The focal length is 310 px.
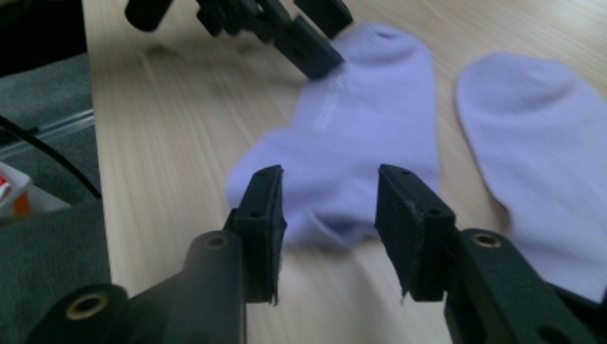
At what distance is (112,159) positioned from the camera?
180 mm

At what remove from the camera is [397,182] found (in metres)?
0.090

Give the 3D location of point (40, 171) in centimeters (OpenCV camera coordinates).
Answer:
(-55.8, -0.1, 65.7)

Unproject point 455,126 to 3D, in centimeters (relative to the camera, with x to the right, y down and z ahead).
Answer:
(8.7, -2.6, 17.7)

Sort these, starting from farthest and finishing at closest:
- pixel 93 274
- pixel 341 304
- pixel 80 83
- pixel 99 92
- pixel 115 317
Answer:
pixel 80 83, pixel 99 92, pixel 93 274, pixel 341 304, pixel 115 317

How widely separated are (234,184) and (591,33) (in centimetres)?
26.5

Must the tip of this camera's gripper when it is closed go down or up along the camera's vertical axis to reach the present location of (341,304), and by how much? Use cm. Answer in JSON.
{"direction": "down", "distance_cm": 4.8}

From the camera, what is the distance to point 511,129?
0.172 metres

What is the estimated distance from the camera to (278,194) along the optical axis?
89mm

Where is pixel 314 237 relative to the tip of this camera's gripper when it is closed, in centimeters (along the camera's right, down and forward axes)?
(-0.4, 2.3, 3.0)

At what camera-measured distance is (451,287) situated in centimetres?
7.2

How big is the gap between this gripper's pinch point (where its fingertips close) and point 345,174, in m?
0.043

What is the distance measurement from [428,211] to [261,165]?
0.334 ft

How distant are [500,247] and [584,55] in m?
0.221

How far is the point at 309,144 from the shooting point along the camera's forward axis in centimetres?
16.6

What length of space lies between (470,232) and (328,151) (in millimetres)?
99

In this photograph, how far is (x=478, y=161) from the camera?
0.162 m

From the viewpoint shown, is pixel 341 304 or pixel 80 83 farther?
pixel 80 83

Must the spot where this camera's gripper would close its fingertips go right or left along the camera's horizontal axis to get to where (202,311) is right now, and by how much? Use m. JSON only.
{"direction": "left", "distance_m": 0.025}

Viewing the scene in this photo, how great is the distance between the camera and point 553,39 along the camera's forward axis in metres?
0.217

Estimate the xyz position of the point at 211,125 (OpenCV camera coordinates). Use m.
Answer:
(-0.056, -0.028, 0.190)

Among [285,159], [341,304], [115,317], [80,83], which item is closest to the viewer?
[115,317]

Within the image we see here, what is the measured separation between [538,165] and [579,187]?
0.019 metres

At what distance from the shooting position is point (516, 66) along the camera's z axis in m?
0.203

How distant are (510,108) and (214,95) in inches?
7.20

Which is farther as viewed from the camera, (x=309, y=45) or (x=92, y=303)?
(x=309, y=45)

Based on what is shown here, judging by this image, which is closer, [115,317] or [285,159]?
[115,317]
